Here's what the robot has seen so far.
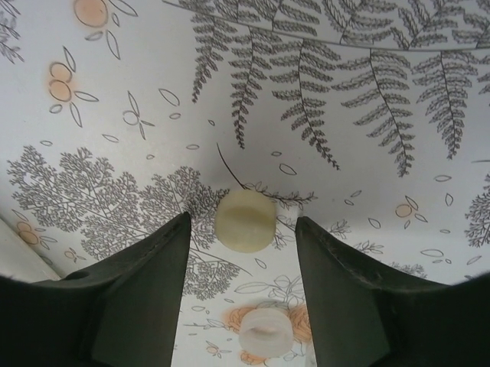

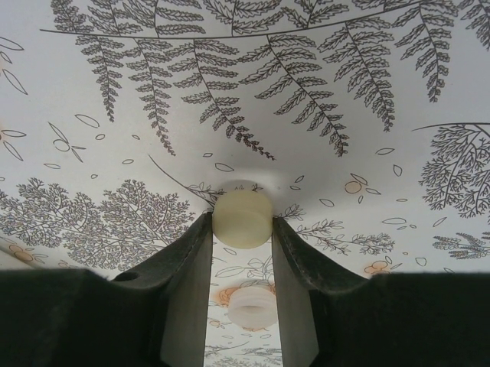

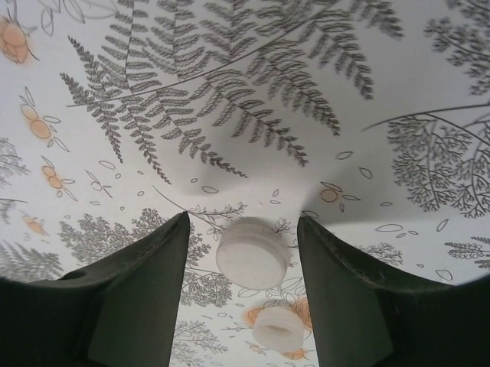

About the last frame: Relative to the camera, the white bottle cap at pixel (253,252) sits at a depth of 0.163 m.
